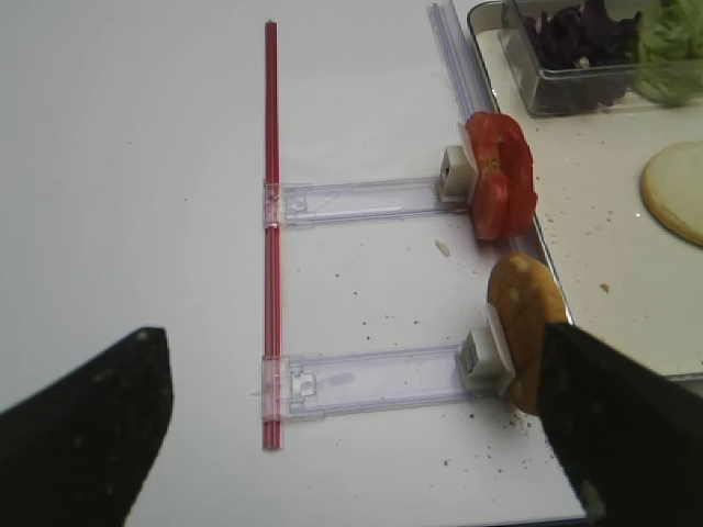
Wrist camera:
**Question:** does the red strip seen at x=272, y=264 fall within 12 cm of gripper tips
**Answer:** No.

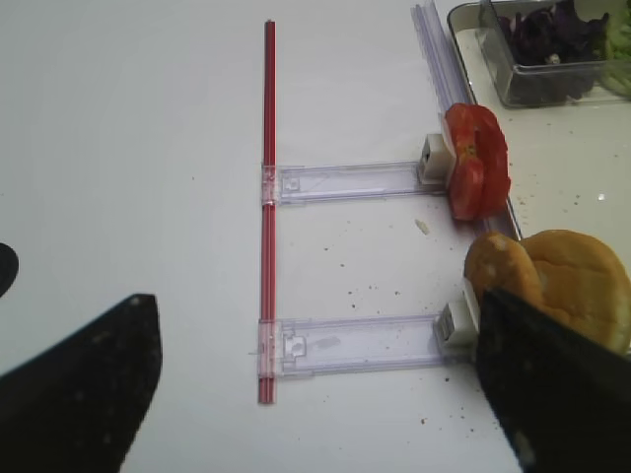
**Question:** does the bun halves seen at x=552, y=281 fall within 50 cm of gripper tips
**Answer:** Yes.

